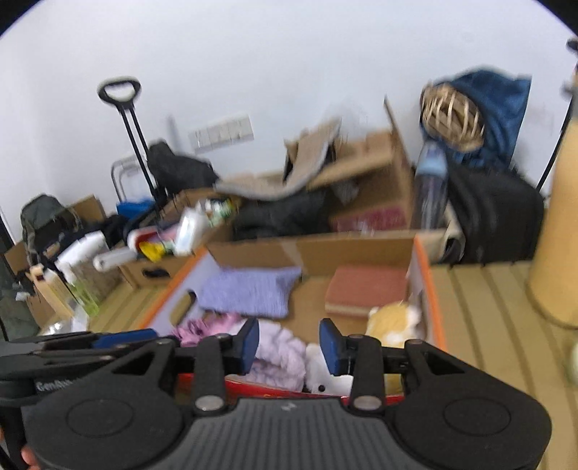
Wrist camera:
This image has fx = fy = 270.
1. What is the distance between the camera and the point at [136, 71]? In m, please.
0.756 meters
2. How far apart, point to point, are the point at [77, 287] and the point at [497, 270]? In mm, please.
771 millimeters
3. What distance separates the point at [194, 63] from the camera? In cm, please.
72.9 centimeters
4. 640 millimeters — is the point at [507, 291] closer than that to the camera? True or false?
true
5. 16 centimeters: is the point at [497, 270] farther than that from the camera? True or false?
true
